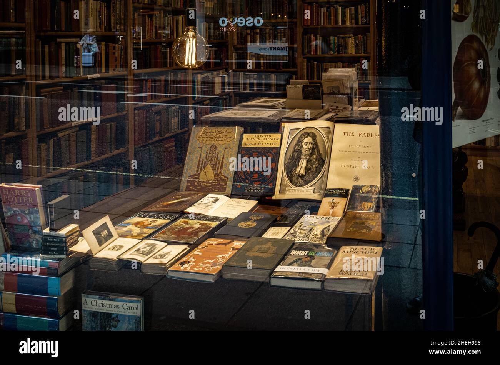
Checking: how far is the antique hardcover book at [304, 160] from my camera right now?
approximately 249 cm
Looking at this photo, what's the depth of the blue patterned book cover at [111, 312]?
approximately 212 cm
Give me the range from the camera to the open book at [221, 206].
approximately 249 cm
